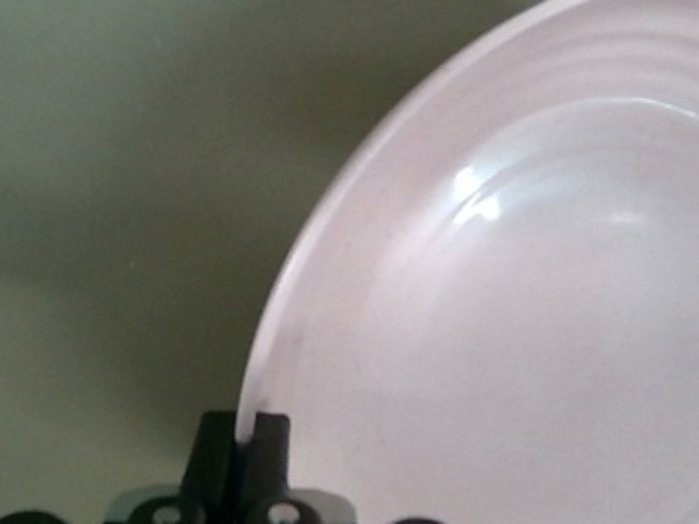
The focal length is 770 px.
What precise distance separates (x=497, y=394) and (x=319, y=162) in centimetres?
9.9

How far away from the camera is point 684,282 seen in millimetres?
195

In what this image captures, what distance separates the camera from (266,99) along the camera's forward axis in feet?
0.79

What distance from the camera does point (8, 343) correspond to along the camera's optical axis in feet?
0.87

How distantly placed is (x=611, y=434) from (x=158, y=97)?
164mm

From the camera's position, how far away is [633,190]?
0.18 m

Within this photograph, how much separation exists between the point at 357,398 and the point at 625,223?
76mm

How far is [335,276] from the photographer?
0.17 meters

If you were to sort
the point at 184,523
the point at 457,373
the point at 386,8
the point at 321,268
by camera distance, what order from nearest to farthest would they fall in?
the point at 184,523 → the point at 321,268 → the point at 457,373 → the point at 386,8

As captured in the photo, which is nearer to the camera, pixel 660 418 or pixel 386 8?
pixel 660 418

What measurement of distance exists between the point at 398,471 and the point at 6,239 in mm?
152

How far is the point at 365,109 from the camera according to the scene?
24.7cm

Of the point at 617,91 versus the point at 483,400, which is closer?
the point at 617,91

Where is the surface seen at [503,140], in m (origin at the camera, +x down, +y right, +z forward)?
(-0.027, 0.033, 0.168)

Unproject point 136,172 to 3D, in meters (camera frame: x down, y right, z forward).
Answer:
(-0.030, -0.070, 0.247)

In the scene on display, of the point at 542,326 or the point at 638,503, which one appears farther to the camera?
the point at 638,503

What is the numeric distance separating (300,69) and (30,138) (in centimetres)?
9.0

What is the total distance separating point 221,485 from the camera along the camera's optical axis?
13.7 centimetres

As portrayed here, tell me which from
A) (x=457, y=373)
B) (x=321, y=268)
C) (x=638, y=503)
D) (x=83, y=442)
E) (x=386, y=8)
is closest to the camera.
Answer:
(x=321, y=268)

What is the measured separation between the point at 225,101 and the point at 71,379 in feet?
0.38

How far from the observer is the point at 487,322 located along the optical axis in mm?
187

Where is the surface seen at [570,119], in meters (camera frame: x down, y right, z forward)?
(-0.031, 0.048, 0.168)

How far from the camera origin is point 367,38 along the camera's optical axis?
0.781ft
